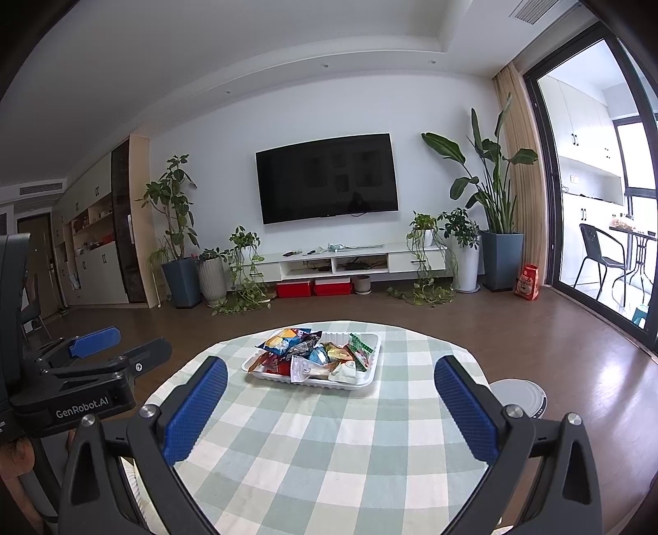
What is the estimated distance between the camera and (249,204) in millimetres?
2347

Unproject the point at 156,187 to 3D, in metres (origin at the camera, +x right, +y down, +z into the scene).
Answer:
(-1.716, -0.978, 1.918)

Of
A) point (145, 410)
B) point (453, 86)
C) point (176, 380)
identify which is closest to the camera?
point (145, 410)

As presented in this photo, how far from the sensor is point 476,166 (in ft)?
6.294

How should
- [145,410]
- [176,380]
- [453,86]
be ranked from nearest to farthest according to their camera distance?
[145,410] < [176,380] < [453,86]

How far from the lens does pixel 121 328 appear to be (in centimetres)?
201.0

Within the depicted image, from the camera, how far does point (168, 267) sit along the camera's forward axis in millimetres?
2266

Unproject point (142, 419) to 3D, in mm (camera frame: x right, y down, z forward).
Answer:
(-65, 46, 60)

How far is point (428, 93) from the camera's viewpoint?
1777 mm

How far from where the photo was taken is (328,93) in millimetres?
1929

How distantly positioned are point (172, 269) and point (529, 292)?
345.8cm

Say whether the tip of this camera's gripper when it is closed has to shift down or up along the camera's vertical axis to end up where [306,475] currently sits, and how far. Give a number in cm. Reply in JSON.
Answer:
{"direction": "down", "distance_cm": 20.8}

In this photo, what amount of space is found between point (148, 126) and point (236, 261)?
221.3 cm

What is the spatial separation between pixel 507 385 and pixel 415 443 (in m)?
0.429

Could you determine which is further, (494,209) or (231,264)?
(231,264)

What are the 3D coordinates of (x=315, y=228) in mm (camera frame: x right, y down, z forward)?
(-139, -550, 2349)

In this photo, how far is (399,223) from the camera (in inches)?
87.22

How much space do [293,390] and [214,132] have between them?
279.5cm

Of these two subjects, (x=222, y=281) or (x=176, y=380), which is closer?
(x=176, y=380)

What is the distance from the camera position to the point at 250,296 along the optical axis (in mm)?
2261

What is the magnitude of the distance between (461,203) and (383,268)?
3.298ft

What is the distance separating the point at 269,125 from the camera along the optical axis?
209.8 centimetres

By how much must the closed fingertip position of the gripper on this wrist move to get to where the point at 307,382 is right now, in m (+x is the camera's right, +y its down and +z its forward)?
(-0.041, 0.135, 0.301)

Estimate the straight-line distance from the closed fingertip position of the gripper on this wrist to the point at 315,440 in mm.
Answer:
269

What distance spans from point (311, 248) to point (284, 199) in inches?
21.33

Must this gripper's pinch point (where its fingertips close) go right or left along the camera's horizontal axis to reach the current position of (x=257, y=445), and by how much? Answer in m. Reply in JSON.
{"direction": "left", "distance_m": 0.110}

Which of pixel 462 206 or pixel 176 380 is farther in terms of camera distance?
pixel 462 206
